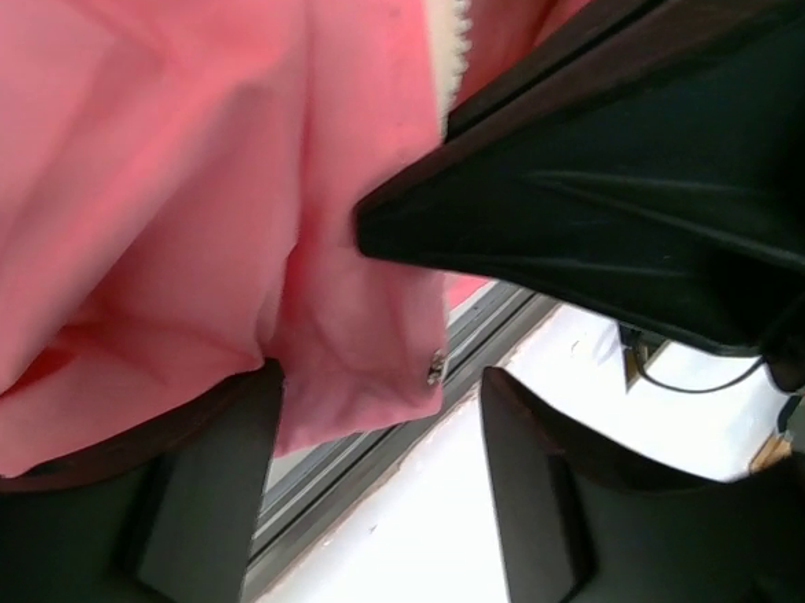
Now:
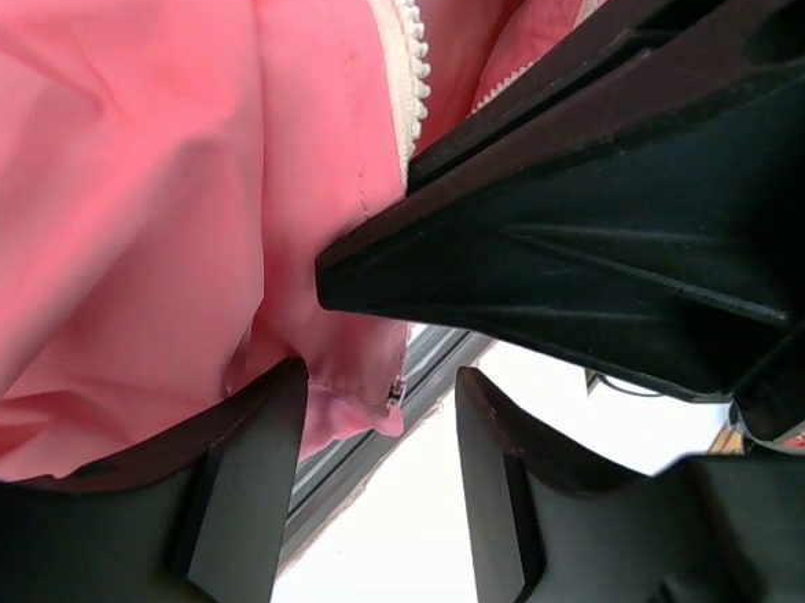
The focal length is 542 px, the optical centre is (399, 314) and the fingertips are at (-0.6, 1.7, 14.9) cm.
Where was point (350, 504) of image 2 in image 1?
[379, 488]
